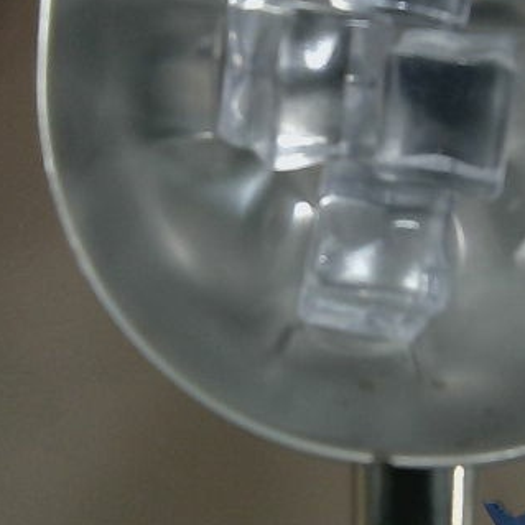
> Looking at the ice near (377, 270), how wide is it? (in cm) Tell me briefly.
About 1.7 cm.
> Could you estimate how far the ice near (377, 270) is from the camera? (in cm) Tell me briefly.
About 9.3 cm.
